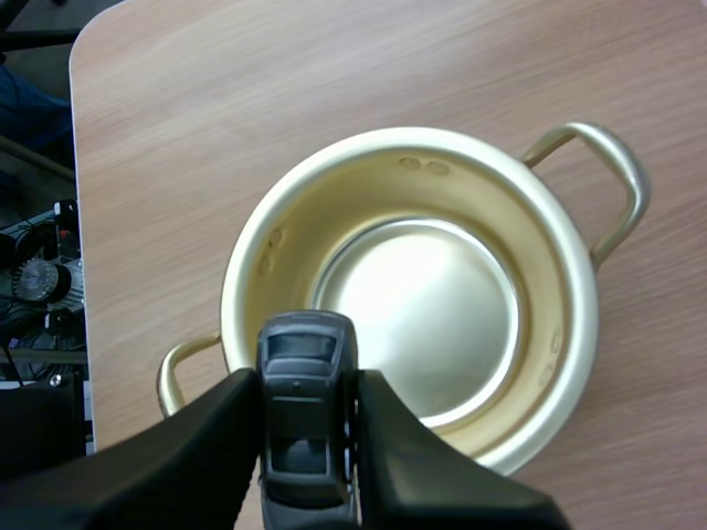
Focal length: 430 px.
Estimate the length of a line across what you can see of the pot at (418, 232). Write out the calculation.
Real size ≈ 16.5 cm
Edges: (236, 244), (598, 308)
Apparent size = √((598 − 236)² + (308 − 244)²) = 368 px
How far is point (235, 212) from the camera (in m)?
0.301
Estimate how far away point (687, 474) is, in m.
0.203
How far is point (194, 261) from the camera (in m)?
0.299
